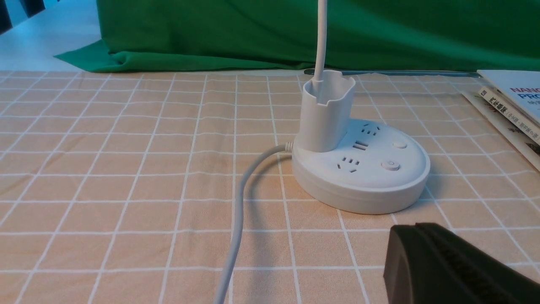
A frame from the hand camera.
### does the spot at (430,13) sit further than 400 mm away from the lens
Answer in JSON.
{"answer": true}

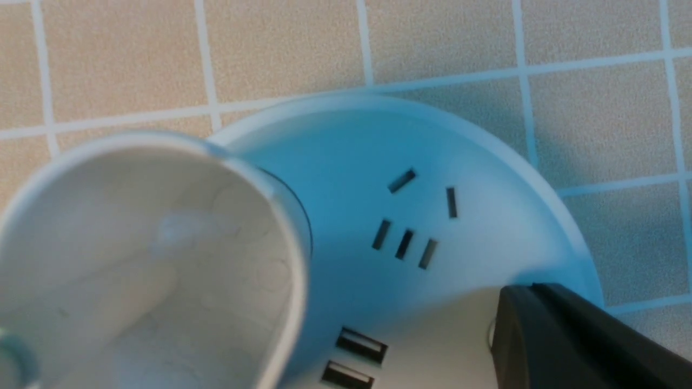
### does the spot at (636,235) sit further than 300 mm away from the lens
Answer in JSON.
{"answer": false}

